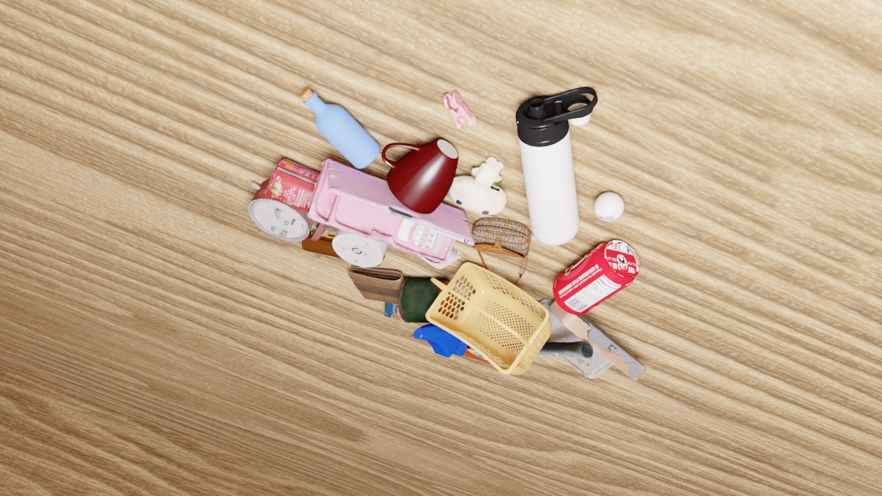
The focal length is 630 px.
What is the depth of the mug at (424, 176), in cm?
88.0
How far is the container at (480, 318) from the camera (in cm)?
104.0
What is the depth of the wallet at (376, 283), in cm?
121.3
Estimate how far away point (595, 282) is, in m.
0.945
